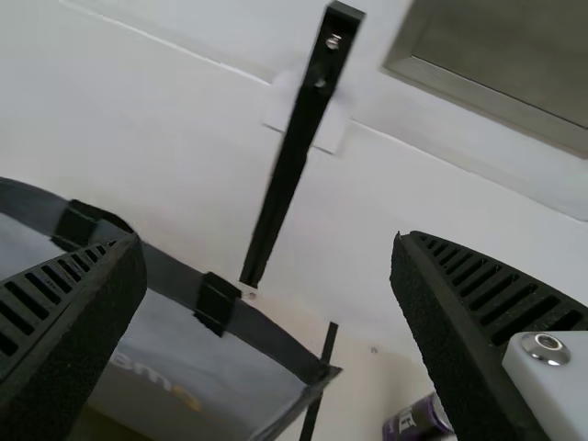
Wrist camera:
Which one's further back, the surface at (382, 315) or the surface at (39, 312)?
The surface at (382, 315).

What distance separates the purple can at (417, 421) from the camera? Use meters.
About 0.509 m.

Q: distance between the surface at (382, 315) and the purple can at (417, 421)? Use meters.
About 0.183 m.

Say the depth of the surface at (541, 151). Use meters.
About 0.552 m.

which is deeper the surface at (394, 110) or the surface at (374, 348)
The surface at (374, 348).

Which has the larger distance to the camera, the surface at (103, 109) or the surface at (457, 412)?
The surface at (103, 109).

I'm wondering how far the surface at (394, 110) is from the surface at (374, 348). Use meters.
About 0.440 m.

